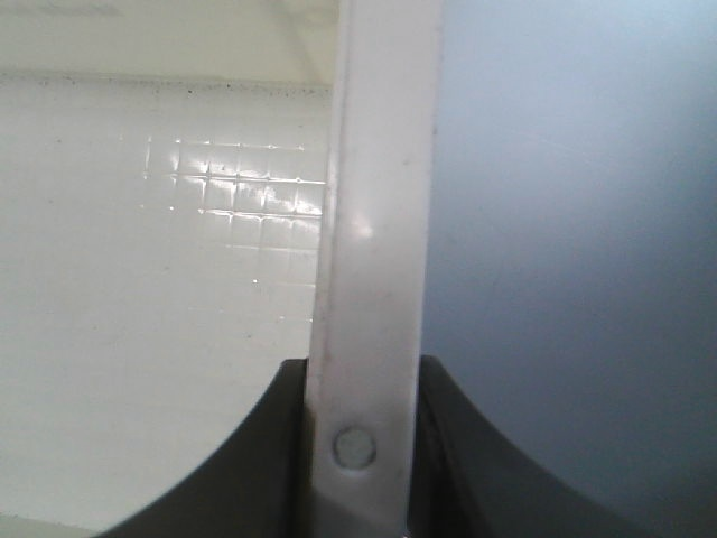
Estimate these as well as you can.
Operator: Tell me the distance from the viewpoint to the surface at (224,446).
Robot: About 8.2cm.
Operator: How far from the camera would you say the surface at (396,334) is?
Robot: About 8.6cm.
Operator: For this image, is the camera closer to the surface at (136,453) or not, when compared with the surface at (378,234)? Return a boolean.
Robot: False
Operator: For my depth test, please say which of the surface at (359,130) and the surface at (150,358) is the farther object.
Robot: The surface at (150,358).
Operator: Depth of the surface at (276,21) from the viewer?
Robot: About 26.9cm.
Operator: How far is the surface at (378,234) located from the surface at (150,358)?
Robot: About 25.3cm.
